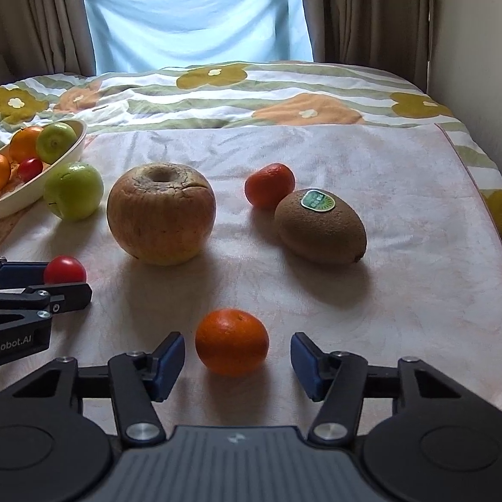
### Dragging the green apple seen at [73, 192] to the right in the image: away from the centre or toward the centre?
Toward the centre.

### To stop the orange seen at [232, 341] from being pushed sideways into the green apple, which side of the orange seen at [232, 341] should a stopper go on, right or left, as the camera sees it?
Left.

### Would the camera flash's light be stronger by the time it reached the orange seen at [232, 341] than at the green apple?
Yes.

### With fake shallow focus locked on the nearest part of the scene, which of the green apple or the orange seen at [232, 341] would look crisper?
The orange.

### If rows were numbered upward starting from the bottom edge, which of the green apple or the orange seen at [232, 341] would be in a lower-numbered row?
The orange.

